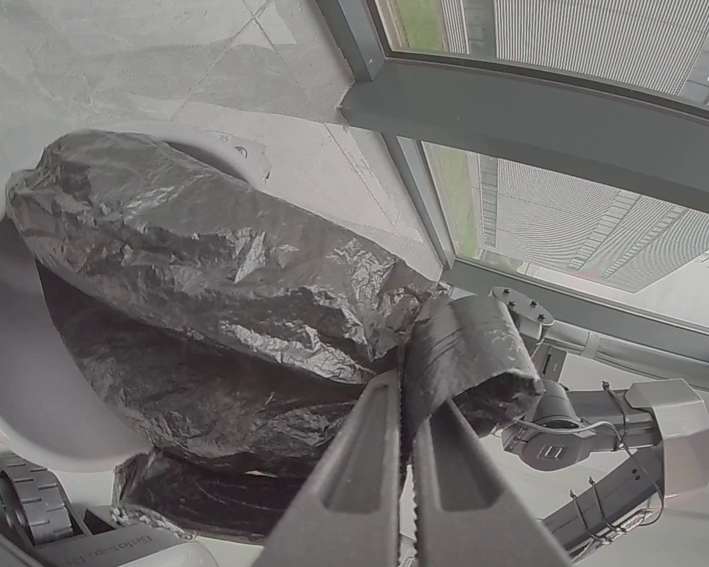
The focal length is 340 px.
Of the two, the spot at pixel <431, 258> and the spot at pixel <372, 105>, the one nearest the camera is the spot at pixel <372, 105>.
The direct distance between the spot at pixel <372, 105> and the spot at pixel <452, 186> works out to 0.628 m.
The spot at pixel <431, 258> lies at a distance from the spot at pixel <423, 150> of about 0.780 m.
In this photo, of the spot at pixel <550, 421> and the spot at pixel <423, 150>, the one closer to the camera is the spot at pixel <550, 421>.
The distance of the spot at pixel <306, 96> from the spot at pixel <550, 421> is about 0.582 m.
